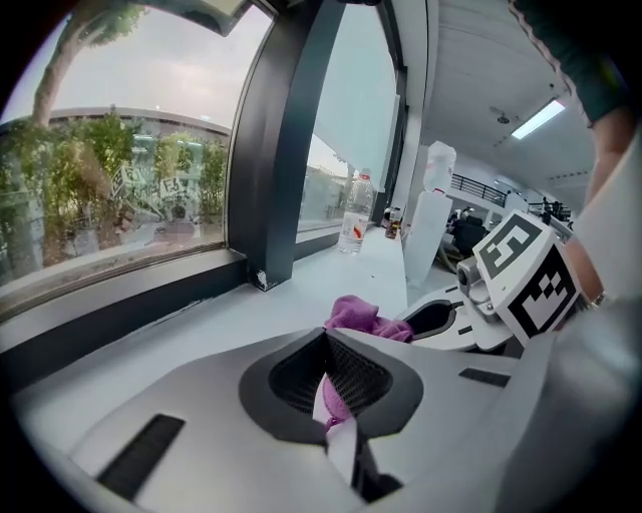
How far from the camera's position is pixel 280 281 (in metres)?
0.284

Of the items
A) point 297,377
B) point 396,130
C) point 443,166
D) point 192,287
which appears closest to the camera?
point 297,377

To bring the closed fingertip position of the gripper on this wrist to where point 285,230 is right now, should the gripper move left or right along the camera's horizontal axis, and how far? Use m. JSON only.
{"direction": "left", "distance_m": 0.070}

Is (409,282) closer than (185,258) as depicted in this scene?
No

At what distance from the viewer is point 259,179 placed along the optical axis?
0.661 feet

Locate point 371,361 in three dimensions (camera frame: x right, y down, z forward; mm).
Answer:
(24, 52, 63)

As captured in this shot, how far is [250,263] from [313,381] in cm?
21.9

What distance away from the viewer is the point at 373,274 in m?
0.428

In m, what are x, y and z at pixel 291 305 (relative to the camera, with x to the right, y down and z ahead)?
(-0.051, 0.084, 0.242)

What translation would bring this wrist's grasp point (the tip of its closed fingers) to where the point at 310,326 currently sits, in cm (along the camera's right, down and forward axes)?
(-2.5, 5.2, 10.0)

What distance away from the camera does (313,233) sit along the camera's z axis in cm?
49.4

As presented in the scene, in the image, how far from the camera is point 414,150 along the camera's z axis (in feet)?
6.498

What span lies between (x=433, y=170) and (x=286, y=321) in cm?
159.6

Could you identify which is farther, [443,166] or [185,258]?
[443,166]

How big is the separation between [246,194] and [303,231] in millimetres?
271

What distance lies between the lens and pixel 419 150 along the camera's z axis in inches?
77.59

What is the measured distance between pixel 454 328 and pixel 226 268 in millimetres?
305

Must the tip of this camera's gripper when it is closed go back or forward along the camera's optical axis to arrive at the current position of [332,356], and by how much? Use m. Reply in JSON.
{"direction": "back", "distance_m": 0.020}

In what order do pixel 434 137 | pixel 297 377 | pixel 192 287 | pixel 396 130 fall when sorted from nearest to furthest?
pixel 297 377
pixel 192 287
pixel 396 130
pixel 434 137

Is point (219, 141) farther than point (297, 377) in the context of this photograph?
Yes

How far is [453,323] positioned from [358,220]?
44.2 cm

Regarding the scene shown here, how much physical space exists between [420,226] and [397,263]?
3.094 feet

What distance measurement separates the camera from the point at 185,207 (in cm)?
19.9

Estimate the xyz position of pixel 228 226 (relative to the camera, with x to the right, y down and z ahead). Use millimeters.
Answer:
(-182, -54, 265)

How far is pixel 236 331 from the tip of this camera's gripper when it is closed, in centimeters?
14.1

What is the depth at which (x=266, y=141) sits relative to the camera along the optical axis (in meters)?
0.181

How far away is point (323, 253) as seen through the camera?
0.495m
